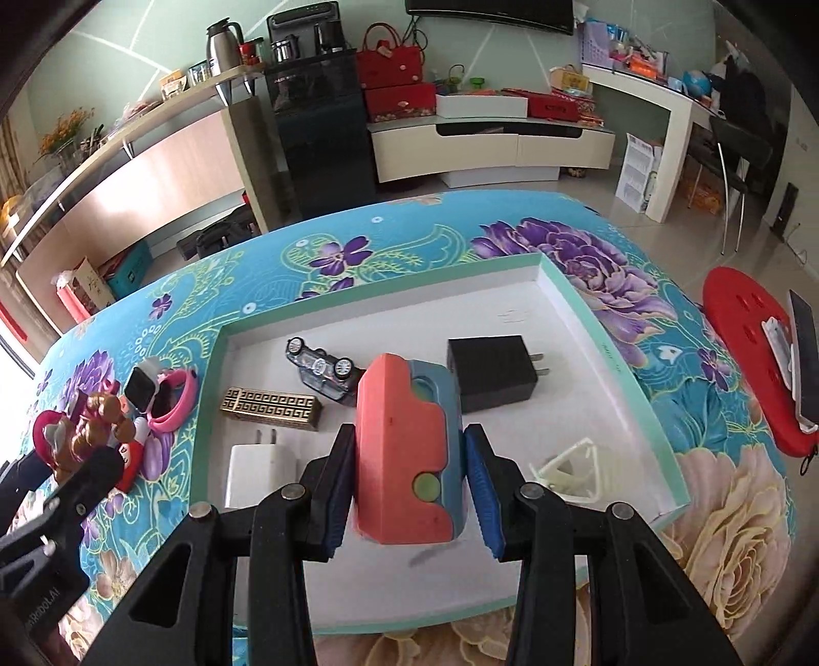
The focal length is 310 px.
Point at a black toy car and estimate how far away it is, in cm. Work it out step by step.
Pixel: (333, 378)
Endpoints: (314, 390), (329, 354)
Size in pixels = √((329 - 314)² + (390 - 354)²) = 39 px
True size ≈ 2.5 cm
Distance = focal length · true size / size in pixels = 310 · 2.5 / 39 = 19.9 cm
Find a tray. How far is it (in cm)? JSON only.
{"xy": [371, 588], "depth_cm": 13.7}
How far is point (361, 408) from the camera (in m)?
0.112
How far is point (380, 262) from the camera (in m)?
0.299
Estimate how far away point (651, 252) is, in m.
0.989
